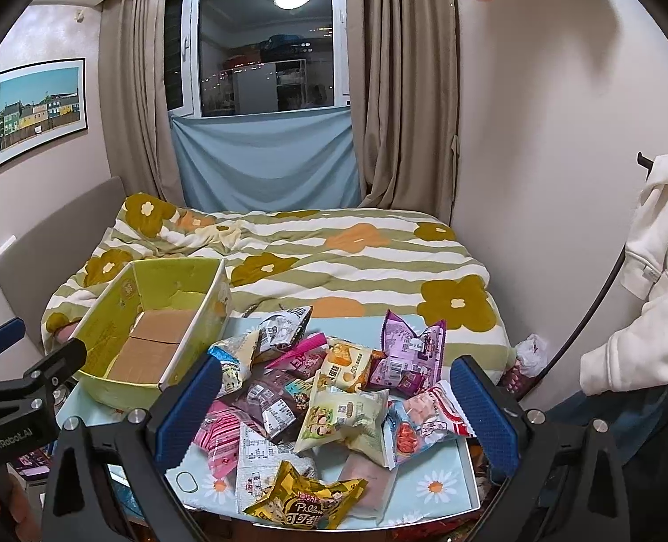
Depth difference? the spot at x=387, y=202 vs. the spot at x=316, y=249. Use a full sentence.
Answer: The offset in depth of the spot at x=387, y=202 relative to the spot at x=316, y=249 is 385 mm.
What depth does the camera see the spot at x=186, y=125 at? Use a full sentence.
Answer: Measured from the camera, the spot at x=186, y=125 is 1368 mm away.
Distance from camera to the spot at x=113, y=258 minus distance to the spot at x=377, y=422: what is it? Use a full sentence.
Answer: The distance from the camera to the spot at x=113, y=258 minus the distance to the spot at x=377, y=422 comes out to 697 mm.
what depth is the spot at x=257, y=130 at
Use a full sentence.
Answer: In camera coordinates, the spot at x=257, y=130 has a depth of 1456 mm.
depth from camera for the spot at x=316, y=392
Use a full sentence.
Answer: The spot at x=316, y=392 lies at roughly 316 mm from the camera.
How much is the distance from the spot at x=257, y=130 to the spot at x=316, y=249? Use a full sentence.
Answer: The 3D distance between the spot at x=257, y=130 and the spot at x=316, y=249 comes to 924 mm.
